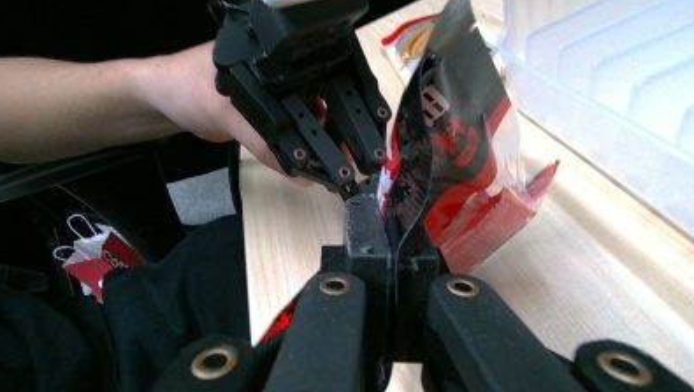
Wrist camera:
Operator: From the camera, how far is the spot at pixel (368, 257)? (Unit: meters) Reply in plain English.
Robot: That's 0.078m.
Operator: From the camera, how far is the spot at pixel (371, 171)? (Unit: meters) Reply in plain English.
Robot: That's 0.193m.
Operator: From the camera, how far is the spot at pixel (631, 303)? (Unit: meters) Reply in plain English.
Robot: That's 0.169m.
